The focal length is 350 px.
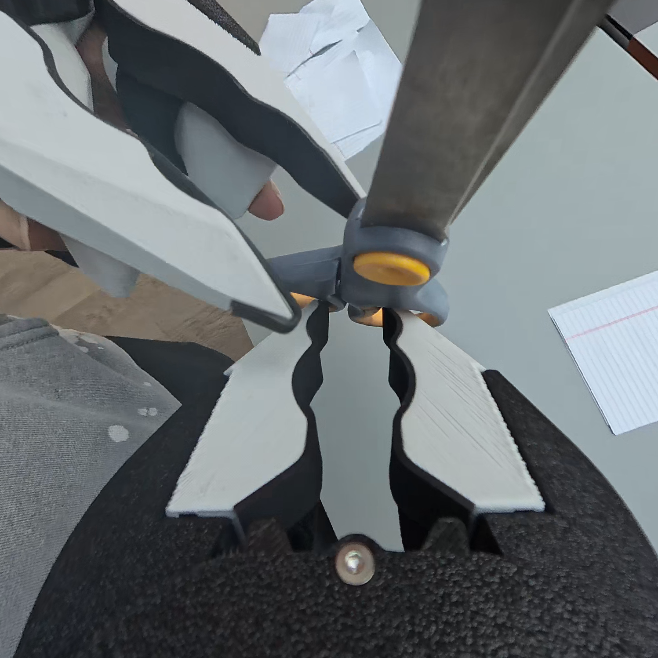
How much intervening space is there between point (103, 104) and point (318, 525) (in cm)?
38.5

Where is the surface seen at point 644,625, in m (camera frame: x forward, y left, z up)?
(0.044, -0.044, -0.041)

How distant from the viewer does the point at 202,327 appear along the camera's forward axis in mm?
1332

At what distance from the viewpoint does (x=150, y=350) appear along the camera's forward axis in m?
0.375

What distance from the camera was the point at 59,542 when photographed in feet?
0.570

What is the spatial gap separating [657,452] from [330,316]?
35.2 centimetres

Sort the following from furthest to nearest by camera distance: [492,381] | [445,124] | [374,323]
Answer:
[374,323], [492,381], [445,124]

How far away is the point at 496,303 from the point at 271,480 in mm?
371

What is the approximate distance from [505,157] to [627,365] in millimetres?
275

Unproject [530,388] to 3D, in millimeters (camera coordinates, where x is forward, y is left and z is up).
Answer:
(347, -209, -62)

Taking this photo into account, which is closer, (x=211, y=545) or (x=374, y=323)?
(x=211, y=545)

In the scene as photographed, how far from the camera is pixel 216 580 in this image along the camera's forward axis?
5.1 centimetres

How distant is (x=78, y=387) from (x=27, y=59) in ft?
0.620

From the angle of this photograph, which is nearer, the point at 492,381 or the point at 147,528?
the point at 147,528

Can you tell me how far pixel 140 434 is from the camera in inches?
9.52

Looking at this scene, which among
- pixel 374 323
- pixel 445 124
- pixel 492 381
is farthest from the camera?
pixel 374 323

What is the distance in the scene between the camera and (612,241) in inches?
14.29

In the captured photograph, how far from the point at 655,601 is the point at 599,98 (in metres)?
0.560

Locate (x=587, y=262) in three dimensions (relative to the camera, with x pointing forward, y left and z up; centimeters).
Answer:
(36.4, -28.3, 7.3)

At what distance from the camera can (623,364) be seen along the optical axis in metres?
0.330

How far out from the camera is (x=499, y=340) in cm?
36.6

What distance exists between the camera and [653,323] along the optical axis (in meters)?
0.332
